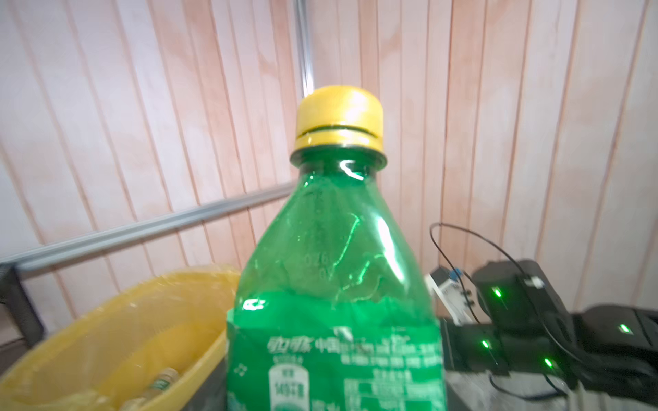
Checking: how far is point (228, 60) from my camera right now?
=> 642 mm
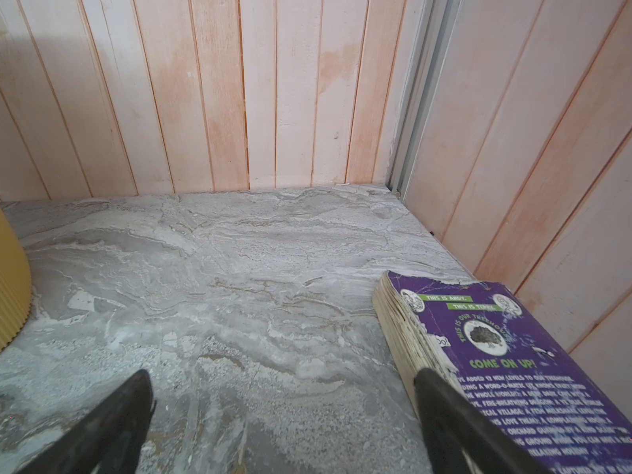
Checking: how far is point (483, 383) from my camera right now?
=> 198 mm
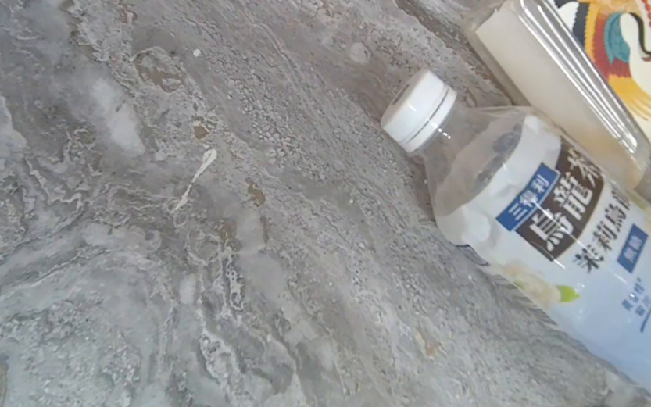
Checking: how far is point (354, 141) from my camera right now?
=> 242 mm
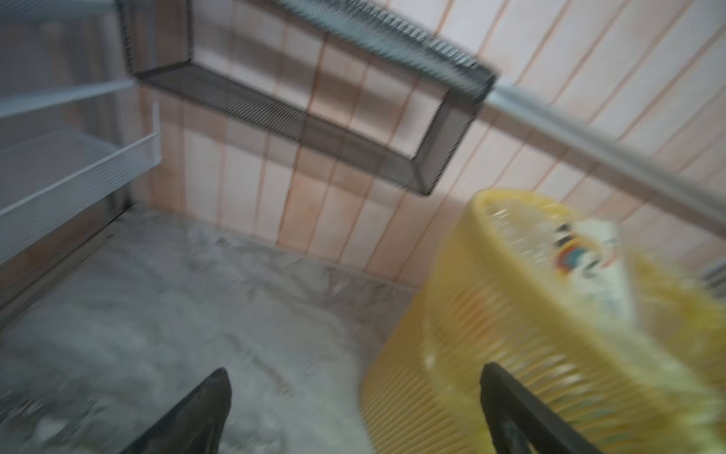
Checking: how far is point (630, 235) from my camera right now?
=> 521 mm
